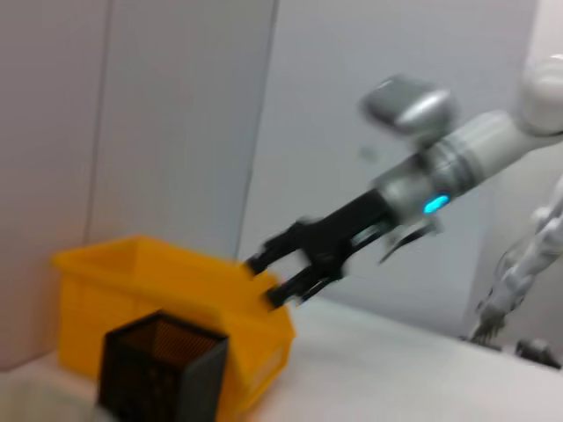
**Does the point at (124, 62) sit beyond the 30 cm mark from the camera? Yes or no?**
Yes.

